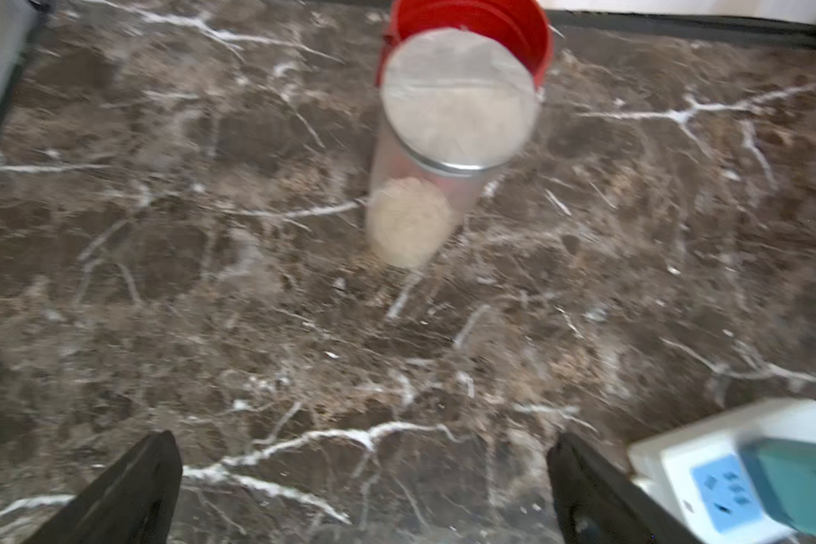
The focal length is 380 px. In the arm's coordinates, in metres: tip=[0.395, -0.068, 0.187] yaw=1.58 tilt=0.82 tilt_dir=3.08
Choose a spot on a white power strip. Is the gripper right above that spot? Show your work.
White power strip: at (690, 447)
Spot straight below the gripper: (341, 413)
Error right in the picture ≈ 0.223 m
Error up in the picture ≈ -0.020 m
Picture right, in the arm's axes = (cos(yaw), sin(yaw)) = (cos(1.58), sin(1.58)) = (-0.009, 1.000)
Picture up, in the arm's axes = (-sin(yaw), cos(yaw)) = (-1.000, -0.009)
Move = error right · picture right + error up · picture up = 0.223 · (-0.009, 1.000) + (-0.020) · (-1.000, -0.009) = (0.018, 0.223) m
New position = tip + move = (0.395, -0.068) + (0.018, 0.223) = (0.413, 0.155) m
Length of the move = √(0.018² + 0.223²) = 0.224 m
Lined up (within 0.02 m)? 0.224 ≥ 0.02, so no
